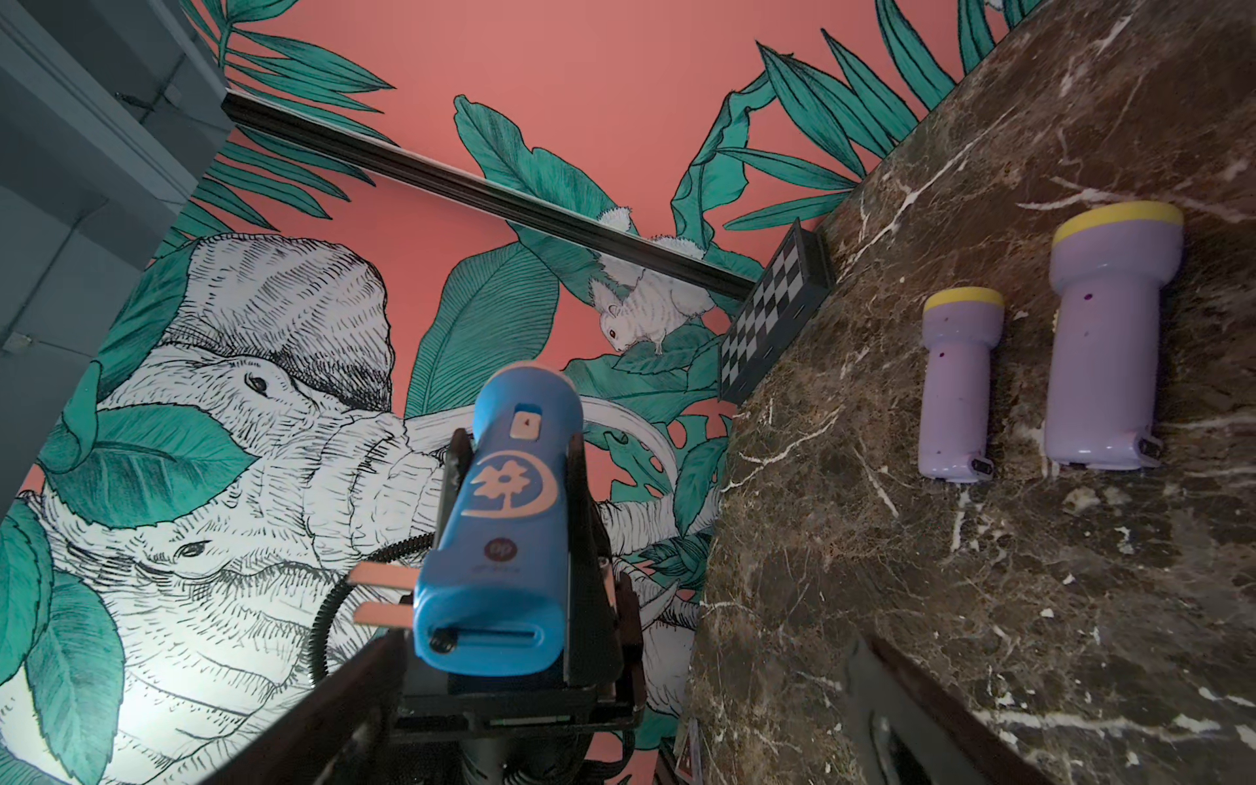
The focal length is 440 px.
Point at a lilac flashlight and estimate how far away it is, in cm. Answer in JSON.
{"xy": [961, 312], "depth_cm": 29.5}
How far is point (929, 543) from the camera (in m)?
0.316
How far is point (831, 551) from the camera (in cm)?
41.2
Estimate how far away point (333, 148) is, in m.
0.743
